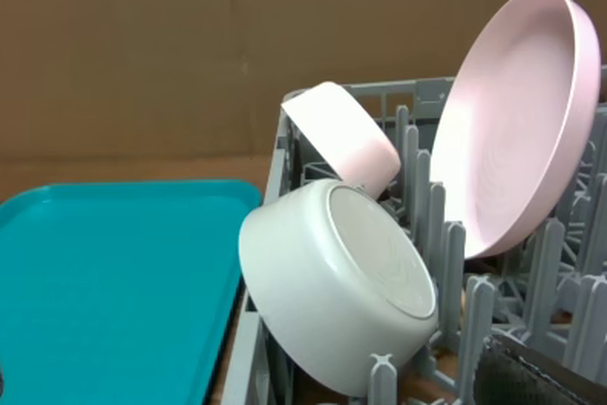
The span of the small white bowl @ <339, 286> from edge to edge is 9.7 cm.
